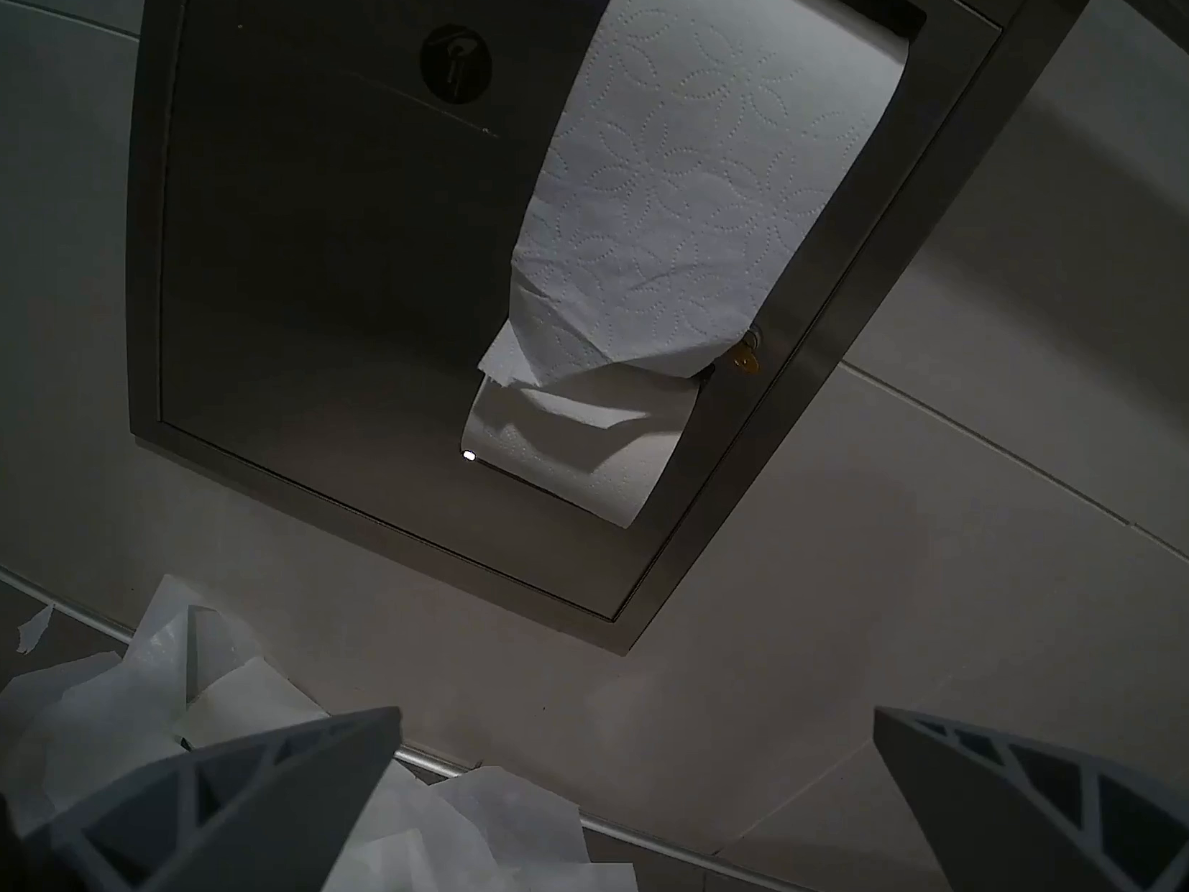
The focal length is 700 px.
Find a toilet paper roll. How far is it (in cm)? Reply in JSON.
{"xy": [725, 103], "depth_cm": 27.5}
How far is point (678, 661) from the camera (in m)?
0.602
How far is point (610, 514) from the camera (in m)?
0.444
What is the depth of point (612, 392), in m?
0.364
